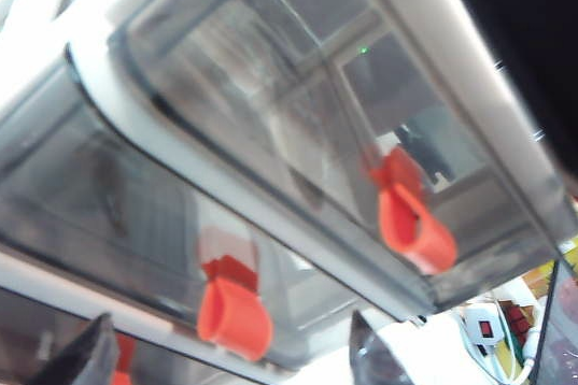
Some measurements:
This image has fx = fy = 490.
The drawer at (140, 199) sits 1.3 inches from the gripper's fingertips.
